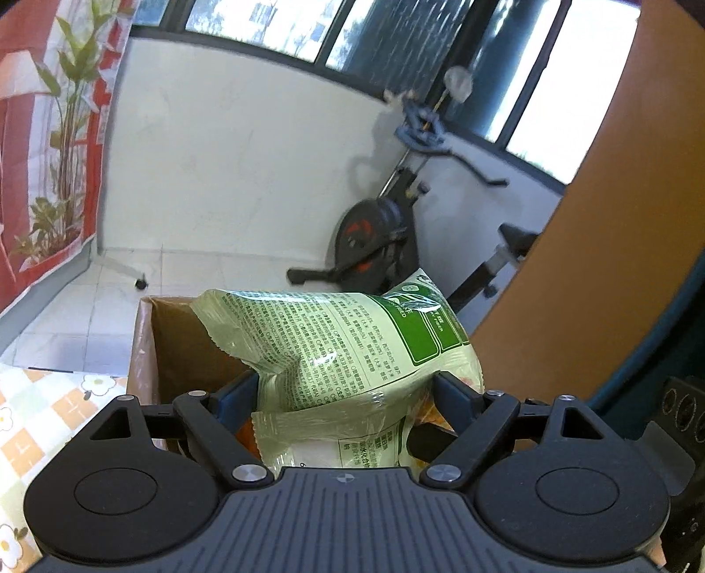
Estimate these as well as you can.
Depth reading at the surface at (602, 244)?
45.7 centimetres.
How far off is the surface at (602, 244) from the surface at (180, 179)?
153.0 centimetres.
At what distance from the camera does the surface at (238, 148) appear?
131.1 centimetres.
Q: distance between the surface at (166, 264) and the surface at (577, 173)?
159.3 centimetres.
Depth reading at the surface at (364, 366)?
11.7 centimetres.
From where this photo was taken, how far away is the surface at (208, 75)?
103.8 centimetres.
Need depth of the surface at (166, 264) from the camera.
139.6 centimetres.
